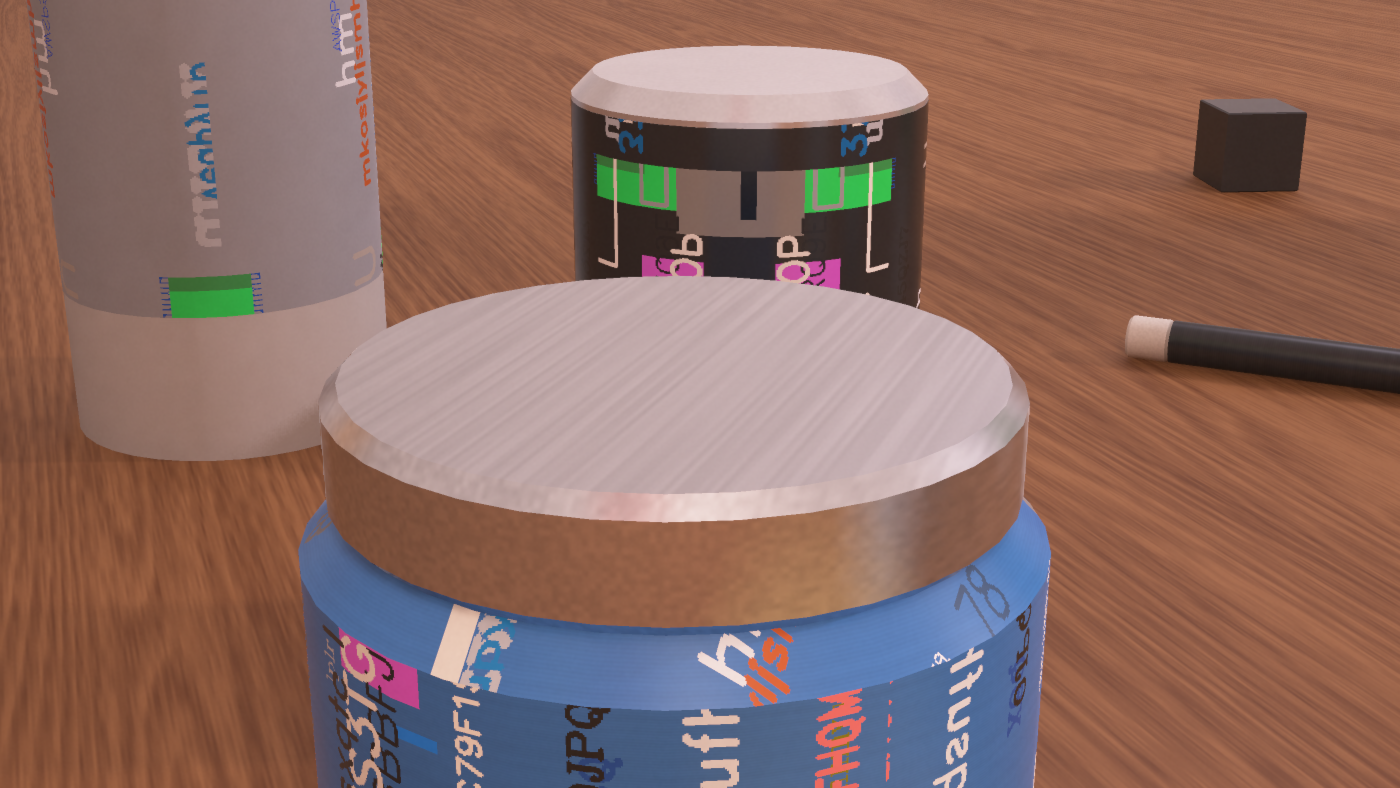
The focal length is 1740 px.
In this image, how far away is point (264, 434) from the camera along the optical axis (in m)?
0.468

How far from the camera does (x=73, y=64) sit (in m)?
0.438

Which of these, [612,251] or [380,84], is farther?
[380,84]

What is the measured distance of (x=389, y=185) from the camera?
2.574 feet

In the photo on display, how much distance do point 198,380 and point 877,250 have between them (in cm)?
22.4

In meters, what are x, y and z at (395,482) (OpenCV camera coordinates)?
(-0.030, 0.009, 0.174)

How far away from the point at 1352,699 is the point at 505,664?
23.3 cm

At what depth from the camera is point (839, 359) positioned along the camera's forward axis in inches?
7.98

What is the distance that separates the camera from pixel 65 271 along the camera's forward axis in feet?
1.537

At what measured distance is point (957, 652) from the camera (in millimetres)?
177

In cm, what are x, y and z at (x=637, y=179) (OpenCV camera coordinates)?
(-1.1, -3.7, 30.2)

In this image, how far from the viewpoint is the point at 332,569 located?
18.9 centimetres

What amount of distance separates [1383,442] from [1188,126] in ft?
1.542

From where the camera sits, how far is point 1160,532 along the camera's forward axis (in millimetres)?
423

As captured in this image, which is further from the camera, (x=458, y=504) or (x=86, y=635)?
(x=86, y=635)

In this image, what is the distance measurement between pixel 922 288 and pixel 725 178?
0.339 m

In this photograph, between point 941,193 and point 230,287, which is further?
point 941,193
